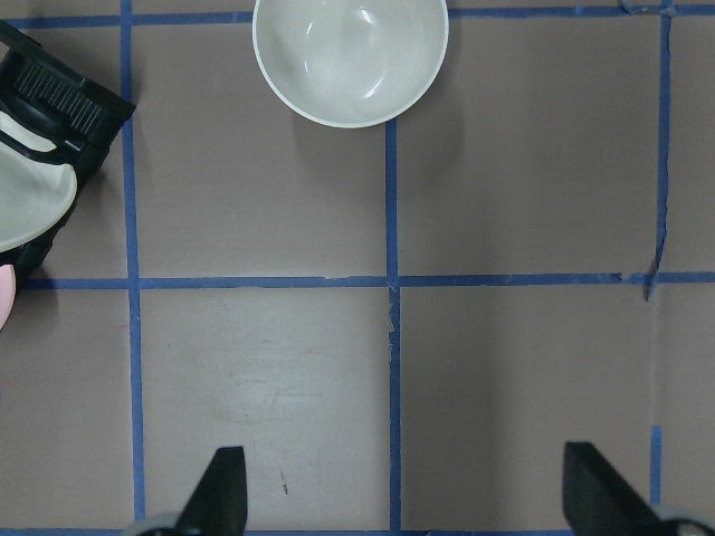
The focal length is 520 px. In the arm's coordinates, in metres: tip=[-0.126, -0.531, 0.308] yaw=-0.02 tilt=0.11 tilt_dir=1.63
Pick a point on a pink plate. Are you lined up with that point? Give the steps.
Pink plate: pixel (6, 270)
Where the gripper would land: (380, 331)
Gap right in the image ≈ -0.323 m
Gap up in the image ≈ 0.062 m
Image right, in the arm's axes = (cos(yaw), sin(yaw)) = (cos(-0.02), sin(-0.02)) = (1.000, -0.020)
Image up, in the arm's axes = (-sin(yaw), cos(yaw)) = (0.020, 1.000)
Move = gap right · image right + gap up · image up = -0.323 · (1.000, -0.020) + 0.062 · (0.020, 1.000) = (-0.322, 0.068) m
Goal = tip + move = (-0.126, -0.531) + (-0.322, 0.068) = (-0.448, -0.463) m
Length of the move = √((-0.322)² + 0.068²) = 0.329 m
Lined up (within 0.02 m)? 0.329 ≥ 0.02, so no
